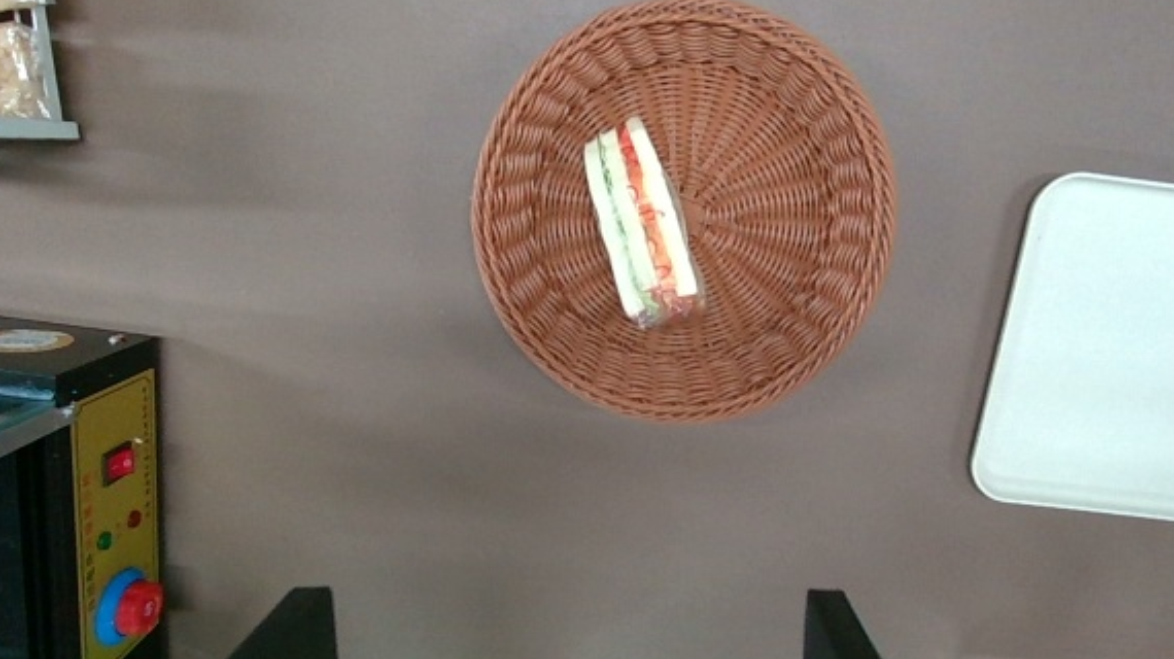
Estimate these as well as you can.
1. How wide must the gripper open to fit around the basket located at (769, 141)?
(A) 288 mm (B) 501 mm
A
2. If I'm looking through this camera, how far away is the basket located at (769, 141)?
(A) 1225 mm (B) 578 mm (C) 2596 mm
B
